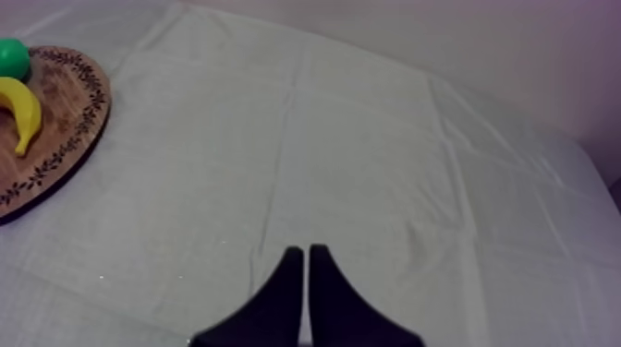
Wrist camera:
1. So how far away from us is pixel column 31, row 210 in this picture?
Approximately 24.9 centimetres
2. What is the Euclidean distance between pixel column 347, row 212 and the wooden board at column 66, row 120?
Approximately 32.7 centimetres
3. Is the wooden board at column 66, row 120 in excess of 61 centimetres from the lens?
No
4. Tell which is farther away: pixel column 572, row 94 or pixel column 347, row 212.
Pixel column 572, row 94
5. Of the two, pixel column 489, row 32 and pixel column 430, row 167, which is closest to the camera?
Pixel column 430, row 167
